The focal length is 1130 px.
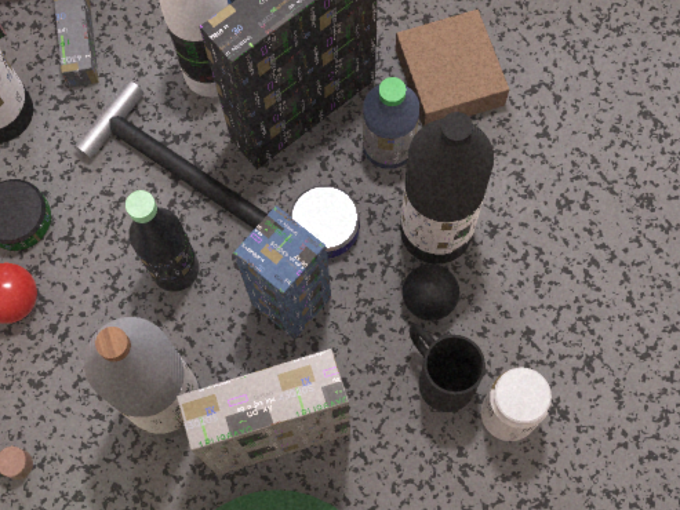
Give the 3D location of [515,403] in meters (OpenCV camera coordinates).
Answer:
(0.183, 0.156, 1.195)

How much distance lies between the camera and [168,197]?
1.40 metres

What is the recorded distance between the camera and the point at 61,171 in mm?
1416

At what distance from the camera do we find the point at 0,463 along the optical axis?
4.188ft

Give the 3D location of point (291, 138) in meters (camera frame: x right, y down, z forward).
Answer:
(-0.060, -0.146, 1.407)

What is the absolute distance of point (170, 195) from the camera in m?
1.40

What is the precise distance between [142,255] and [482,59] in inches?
19.24

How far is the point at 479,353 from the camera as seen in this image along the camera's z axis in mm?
1223

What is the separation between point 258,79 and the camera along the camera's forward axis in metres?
1.21

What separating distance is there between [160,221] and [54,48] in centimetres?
40.7

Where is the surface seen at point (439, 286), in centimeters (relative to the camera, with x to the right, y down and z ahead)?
(11.3, 3.5, 129.4)

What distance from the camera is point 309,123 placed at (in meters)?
1.41

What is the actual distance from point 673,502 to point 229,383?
0.53 meters

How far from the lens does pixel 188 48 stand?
1321 millimetres

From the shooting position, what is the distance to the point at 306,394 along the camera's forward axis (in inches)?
43.49
